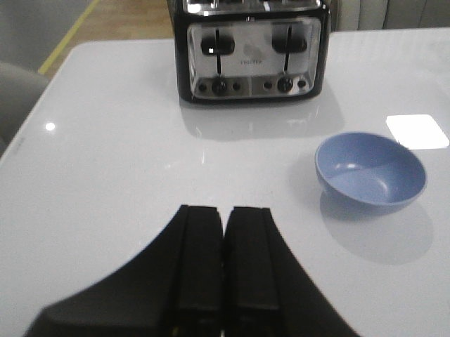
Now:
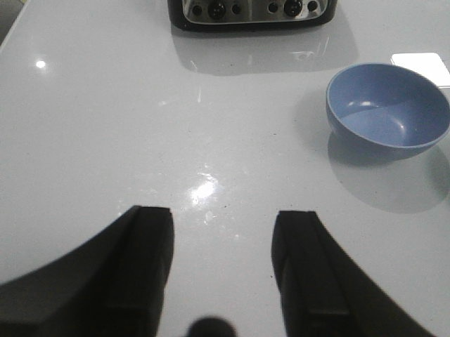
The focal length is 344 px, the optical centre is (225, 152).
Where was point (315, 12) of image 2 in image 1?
[304, 89]
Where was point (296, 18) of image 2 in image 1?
[288, 94]
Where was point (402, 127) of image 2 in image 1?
[385, 186]
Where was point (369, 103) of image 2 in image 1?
[354, 165]
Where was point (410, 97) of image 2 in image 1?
[391, 160]
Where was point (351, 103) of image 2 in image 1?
[338, 165]
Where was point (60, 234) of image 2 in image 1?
[73, 285]
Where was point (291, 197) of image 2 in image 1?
hidden
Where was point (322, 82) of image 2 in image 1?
[313, 147]
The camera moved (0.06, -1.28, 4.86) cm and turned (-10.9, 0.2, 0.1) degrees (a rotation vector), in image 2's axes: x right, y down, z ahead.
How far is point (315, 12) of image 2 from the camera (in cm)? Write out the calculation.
Same point in image 1: (304, 89)
Lens distortion: small
With the camera's turn undone = (304, 89) rotated by (10.9, -0.2, -0.1) degrees = (307, 18)
Disparity in x = 307 − 315 = -8 px, too small to triangulate
Depth ≈ 53.3 cm
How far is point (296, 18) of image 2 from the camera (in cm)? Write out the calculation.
Same point in image 1: (288, 94)
Lens distortion: small
With the camera's turn undone = (288, 94) rotated by (10.9, -0.2, -0.1) degrees = (290, 24)
Disparity in x = 290 − 296 = -6 px, too small to triangulate
Depth ≈ 53.3 cm
